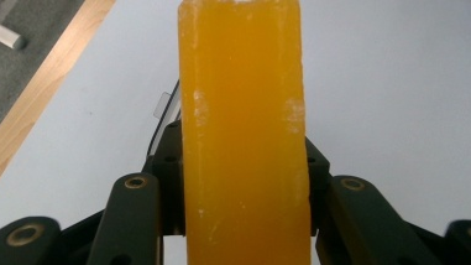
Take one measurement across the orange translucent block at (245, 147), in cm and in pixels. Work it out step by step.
Real size ~ 3.4 cm
Endpoints: (183, 150), (304, 146)
Size in pixels = sqrt((304 - 183)**2 + (150 - 146)**2) = 121 px
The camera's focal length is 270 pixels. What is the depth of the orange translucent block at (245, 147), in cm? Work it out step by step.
Distance = focal length * real size / size in pixels = 270 * 3.4 / 121 = 7.6 cm
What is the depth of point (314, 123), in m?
0.24
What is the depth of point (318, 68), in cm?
24.9
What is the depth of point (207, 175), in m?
0.07
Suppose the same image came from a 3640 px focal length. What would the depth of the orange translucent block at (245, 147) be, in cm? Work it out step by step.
Distance = focal length * real size / size in pixels = 3640 * 3.4 / 121 = 102.3 cm
